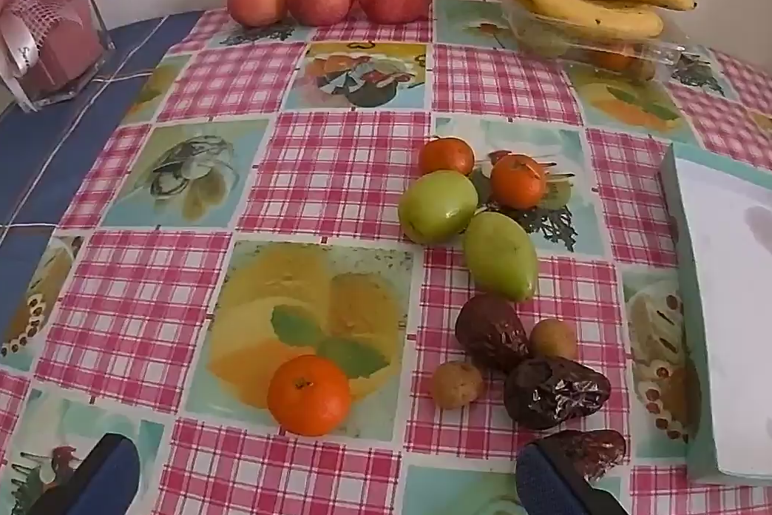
Query: Which direction, right or left from the camera's perspective, does the tangerine @ [309, 399] travel if someone pushes it directly toward the dark fruit @ [490, 332]?
Result: Right
Query: In image pixels, stepping by dx = x of the tangerine @ [309, 399] minus x of the dark fruit @ [490, 332] moves you which way, left or right?
Result: Left
